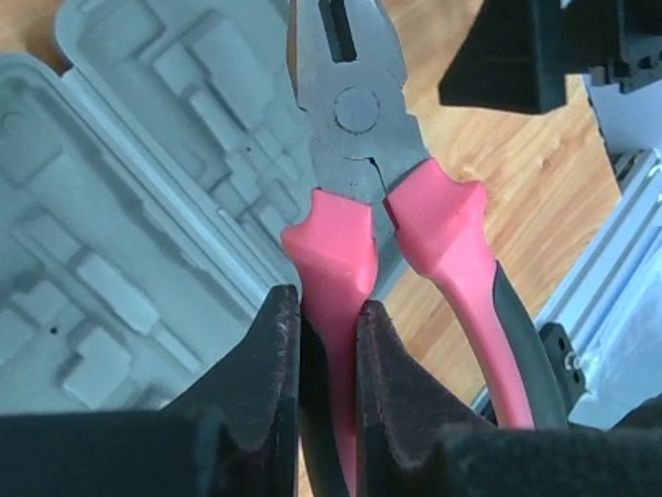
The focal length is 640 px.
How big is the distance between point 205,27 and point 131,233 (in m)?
0.095

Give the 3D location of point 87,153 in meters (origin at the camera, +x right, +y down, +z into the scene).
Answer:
(-0.098, -0.038, 0.256)

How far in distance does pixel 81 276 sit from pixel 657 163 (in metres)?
0.527

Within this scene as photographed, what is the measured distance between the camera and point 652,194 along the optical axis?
22.81 inches

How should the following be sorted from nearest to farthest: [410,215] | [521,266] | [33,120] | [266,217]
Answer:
[410,215], [33,120], [266,217], [521,266]

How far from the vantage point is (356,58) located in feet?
0.430

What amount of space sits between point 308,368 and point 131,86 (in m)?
0.178

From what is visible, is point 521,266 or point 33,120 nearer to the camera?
point 33,120

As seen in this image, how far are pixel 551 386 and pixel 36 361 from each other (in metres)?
0.194

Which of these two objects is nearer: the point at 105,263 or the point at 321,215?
the point at 321,215

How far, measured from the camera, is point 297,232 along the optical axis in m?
0.134

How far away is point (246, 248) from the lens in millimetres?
304

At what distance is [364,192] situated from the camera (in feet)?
0.438

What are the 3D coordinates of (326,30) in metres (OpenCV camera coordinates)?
(-0.001, -0.045, 0.131)

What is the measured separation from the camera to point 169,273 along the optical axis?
0.275m

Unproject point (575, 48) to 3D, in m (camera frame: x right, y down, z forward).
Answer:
(0.113, -0.092, 0.291)

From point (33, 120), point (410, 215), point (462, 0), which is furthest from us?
point (462, 0)

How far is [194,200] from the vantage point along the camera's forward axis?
0.282m

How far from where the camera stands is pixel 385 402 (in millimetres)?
87

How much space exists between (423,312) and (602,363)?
221mm

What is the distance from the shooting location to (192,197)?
0.281 meters

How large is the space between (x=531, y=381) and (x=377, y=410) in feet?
0.202

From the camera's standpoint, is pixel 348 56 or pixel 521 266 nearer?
pixel 348 56
